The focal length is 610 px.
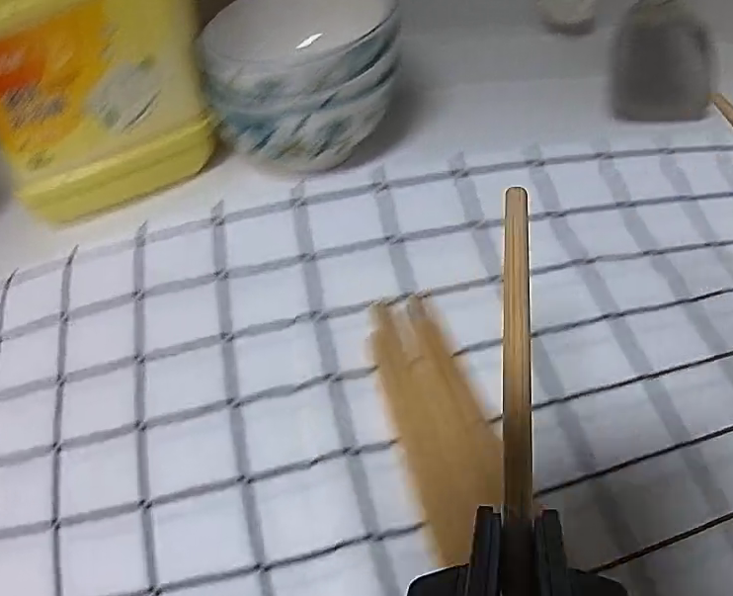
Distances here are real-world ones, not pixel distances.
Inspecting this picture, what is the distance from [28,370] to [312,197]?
0.184m

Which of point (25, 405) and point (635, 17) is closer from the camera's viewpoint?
point (25, 405)

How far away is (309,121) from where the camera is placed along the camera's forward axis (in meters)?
0.330

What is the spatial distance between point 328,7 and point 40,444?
29.2 centimetres

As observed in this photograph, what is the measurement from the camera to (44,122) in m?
0.313

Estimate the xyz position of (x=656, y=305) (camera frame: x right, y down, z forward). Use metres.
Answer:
(0.150, 0.002, 0.289)

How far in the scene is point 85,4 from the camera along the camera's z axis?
0.904 feet

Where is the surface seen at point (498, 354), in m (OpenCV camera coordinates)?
(0.061, 0.026, 0.275)

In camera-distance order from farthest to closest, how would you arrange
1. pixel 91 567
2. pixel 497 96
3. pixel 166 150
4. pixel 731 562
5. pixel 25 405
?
pixel 497 96 → pixel 166 150 → pixel 25 405 → pixel 91 567 → pixel 731 562

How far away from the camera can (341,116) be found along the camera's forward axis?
0.334 m

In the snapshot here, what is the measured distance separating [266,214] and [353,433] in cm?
14.3

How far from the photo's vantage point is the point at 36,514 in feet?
0.774

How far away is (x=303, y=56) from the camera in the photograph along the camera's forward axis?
0.982 ft

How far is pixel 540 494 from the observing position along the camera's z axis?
0.226 metres

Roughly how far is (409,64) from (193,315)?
0.255 m

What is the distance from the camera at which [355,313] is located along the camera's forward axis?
297 millimetres

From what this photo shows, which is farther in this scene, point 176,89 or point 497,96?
point 497,96

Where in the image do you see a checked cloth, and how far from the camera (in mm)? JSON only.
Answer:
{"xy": [142, 406], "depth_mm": 271}
